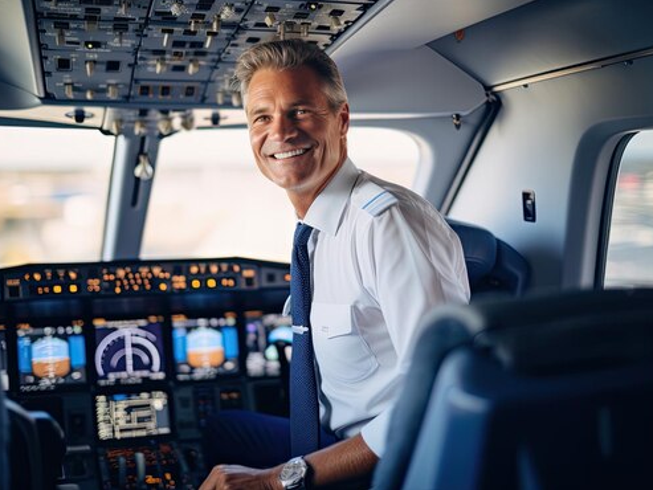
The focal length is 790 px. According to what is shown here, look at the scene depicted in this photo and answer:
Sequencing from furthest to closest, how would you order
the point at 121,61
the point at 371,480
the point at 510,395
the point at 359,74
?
the point at 359,74 > the point at 121,61 > the point at 371,480 > the point at 510,395

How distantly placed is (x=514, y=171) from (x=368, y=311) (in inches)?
80.0

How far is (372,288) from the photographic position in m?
1.59

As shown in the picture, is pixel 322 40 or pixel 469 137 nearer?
pixel 322 40

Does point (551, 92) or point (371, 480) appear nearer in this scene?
point (371, 480)

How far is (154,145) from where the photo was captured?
357cm

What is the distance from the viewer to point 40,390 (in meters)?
3.03

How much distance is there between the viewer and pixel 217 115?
11.2ft

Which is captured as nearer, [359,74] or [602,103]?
[602,103]

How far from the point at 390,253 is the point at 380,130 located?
2.39 meters

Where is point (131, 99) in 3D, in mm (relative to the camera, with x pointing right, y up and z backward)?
(-773, 576, -3096)

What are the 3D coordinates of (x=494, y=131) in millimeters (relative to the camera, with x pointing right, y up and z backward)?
(763, 514, -3605)

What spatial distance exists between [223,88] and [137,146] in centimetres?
66

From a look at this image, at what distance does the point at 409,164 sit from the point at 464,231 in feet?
3.77

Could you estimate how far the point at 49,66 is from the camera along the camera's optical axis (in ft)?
8.74

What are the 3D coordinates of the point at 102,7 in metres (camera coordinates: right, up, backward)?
(-0.62, 0.66, -2.15)

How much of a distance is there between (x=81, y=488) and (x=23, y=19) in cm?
167

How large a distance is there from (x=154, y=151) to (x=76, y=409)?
48.3 inches

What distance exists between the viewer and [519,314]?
90 centimetres

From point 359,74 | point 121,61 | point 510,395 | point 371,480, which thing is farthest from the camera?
point 359,74

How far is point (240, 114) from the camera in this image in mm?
3460

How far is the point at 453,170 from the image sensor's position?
3.91 metres

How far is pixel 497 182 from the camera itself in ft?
11.9
